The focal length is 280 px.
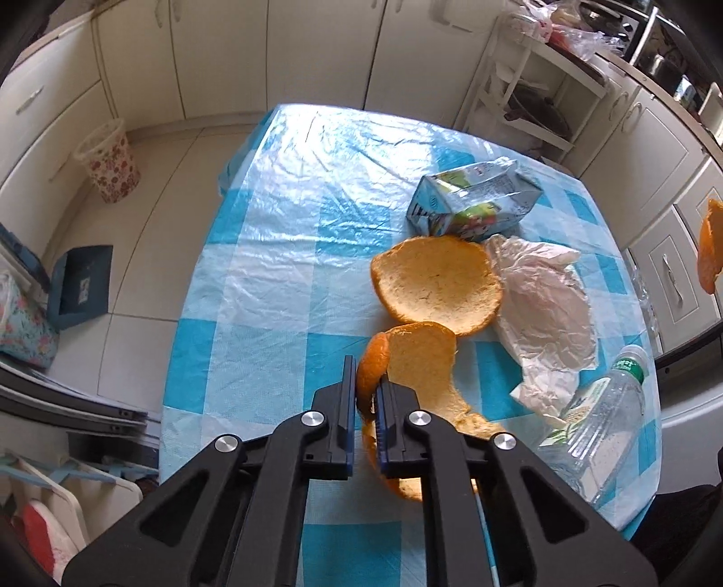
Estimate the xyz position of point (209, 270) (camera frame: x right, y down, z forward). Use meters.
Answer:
(-0.098, -0.015, 0.163)

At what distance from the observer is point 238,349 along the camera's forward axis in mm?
145

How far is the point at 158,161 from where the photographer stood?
0.782 metres

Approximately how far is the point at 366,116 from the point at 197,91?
3.080 ft

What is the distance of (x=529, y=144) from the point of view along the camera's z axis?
75.4cm

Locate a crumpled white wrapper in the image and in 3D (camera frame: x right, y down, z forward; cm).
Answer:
(542, 307), at (12.7, 1.0, 16.3)

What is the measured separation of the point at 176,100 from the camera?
28.02 inches

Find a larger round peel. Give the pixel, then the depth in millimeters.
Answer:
[436, 284], 167 millimeters

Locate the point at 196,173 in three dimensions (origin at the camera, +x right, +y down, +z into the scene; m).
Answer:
(-0.562, -0.413, 0.776)

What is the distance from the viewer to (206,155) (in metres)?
0.823

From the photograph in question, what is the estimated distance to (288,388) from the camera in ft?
0.462

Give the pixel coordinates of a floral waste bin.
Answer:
[108, 166]

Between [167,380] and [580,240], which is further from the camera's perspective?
[580,240]

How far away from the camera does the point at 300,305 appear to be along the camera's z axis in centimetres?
16.5

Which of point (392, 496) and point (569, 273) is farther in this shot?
point (569, 273)

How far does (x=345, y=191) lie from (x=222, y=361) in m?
0.157

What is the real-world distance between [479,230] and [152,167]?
1142mm

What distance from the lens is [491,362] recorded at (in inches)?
6.65

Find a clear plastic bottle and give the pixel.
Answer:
(601, 415)

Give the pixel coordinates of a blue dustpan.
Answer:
(81, 284)

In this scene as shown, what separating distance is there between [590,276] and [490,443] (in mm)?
287

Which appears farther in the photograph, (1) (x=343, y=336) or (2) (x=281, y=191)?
(2) (x=281, y=191)

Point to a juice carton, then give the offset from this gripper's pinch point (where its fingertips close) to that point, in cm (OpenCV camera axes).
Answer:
(475,198), offset (8.7, -10.6, 5.8)
